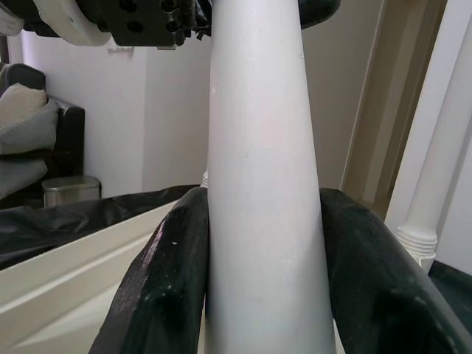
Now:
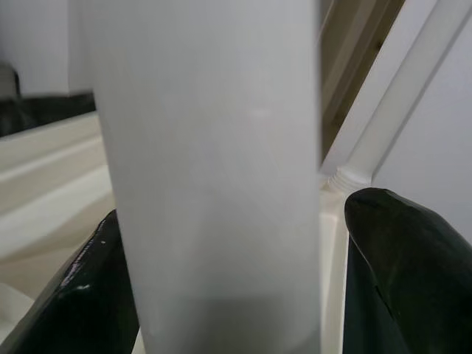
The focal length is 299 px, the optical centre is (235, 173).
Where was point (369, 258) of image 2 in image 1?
on the gripper
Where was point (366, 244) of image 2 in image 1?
on the gripper
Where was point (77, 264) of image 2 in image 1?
on the gripper
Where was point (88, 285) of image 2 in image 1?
on the gripper
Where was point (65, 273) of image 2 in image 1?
on the gripper
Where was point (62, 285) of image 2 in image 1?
on the gripper
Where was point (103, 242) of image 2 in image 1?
on the gripper
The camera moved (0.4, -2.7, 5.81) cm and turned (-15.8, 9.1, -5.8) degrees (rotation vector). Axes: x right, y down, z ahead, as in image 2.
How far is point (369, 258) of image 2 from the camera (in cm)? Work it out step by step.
In image 1: it moves with the camera, so can't triangulate
Depth ≈ 8.3 cm
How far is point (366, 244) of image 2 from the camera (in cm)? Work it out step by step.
In image 1: it moves with the camera, so can't triangulate
Depth ≈ 8.4 cm
